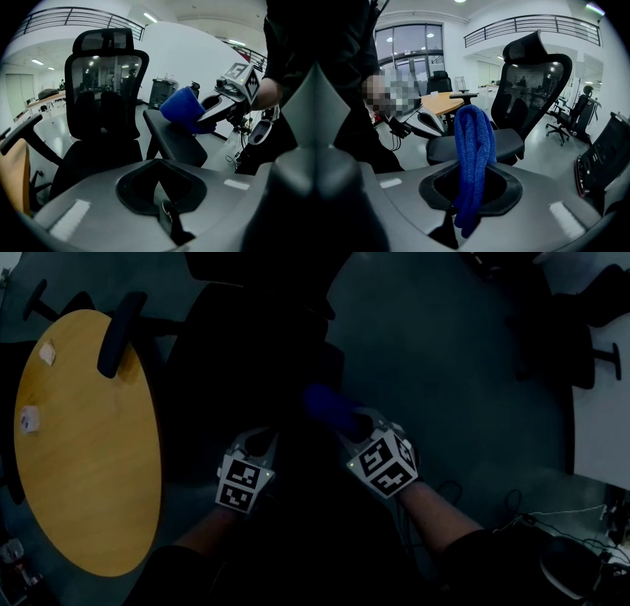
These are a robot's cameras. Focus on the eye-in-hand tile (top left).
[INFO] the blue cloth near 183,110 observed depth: 14.4 cm
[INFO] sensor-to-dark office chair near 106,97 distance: 34.1 cm
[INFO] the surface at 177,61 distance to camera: 179.7 cm
